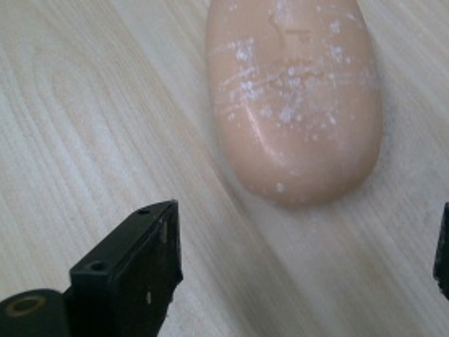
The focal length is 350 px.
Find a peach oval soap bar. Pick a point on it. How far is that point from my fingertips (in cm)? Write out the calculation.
Where the fingertips would meet: at (301, 214), depth ≈ 11.2 cm
Peach oval soap bar: at (295, 93), depth ≈ 10.9 cm
Ahead = object depth − fingertip depth = 10.9 − 11.2 = -0.3 cm
Right of the fingertips ≈ -0.2 cm
Down from the fingertips ≈ -3.8 cm
Straight-line distance = √(ahead² + right² + down²) = √((-0.3)² + (-0.2)² + (-3.8)²) = 3.8 cm
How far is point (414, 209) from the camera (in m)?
0.131
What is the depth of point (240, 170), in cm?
11.6
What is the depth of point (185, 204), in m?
0.135
